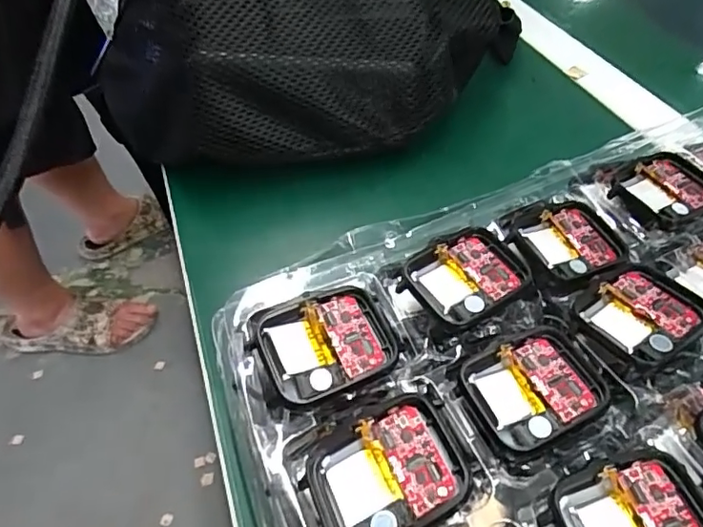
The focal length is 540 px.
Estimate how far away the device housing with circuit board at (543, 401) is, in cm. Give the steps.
Opposite edges: (481, 430), (590, 366)
Physical span ≈ 4.3 cm
Span in pixels = sqrt((590 - 481)^2 + (430 - 366)^2) = 126 px
Depth = focal length * physical span / span in pixels = 540 * 4.3 / 126 = 18.4 cm
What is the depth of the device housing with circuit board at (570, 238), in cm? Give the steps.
Opposite edges: (528, 264), (605, 223)
Physical span ≈ 3.6 cm
Span in pixels = sqrt((605 - 528)^2 + (264 - 223)^2) = 87 px
Depth = focal length * physical span / span in pixels = 540 * 3.6 / 87 = 22.3 cm
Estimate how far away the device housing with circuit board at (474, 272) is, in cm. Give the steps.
Opposite edges: (423, 306), (506, 246)
Physical span ≈ 4.0 cm
Span in pixels = sqrt((506 - 423)^2 + (306 - 246)^2) = 102 px
Depth = focal length * physical span / span in pixels = 540 * 4.0 / 102 = 21.2 cm
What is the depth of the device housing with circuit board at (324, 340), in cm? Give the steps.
Opposite edges: (266, 373), (388, 322)
Physical span ≈ 4.6 cm
Span in pixels = sqrt((388 - 266)^2 + (373 - 322)^2) = 132 px
Depth = focal length * physical span / span in pixels = 540 * 4.6 / 132 = 18.8 cm
